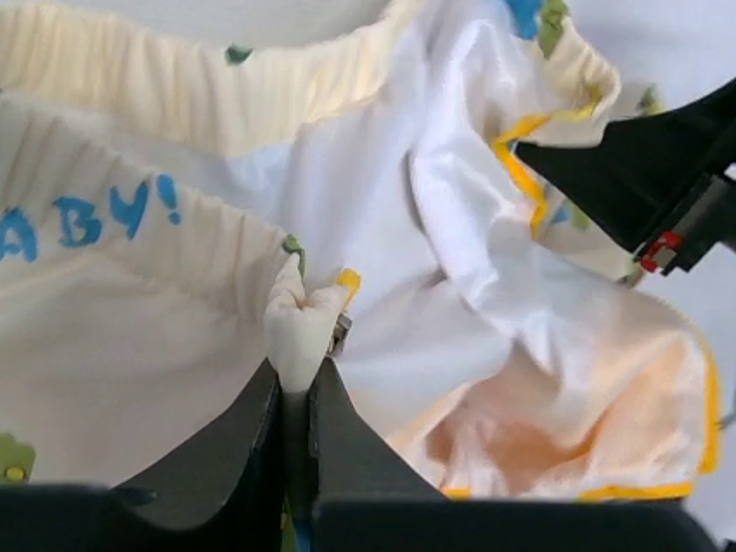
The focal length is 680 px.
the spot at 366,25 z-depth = 31.9 cm
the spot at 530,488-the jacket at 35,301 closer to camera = the jacket at 35,301
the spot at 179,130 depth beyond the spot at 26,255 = 4.1 cm
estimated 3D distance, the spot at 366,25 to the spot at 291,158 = 7.8 cm
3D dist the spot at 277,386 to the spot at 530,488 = 20.6 cm
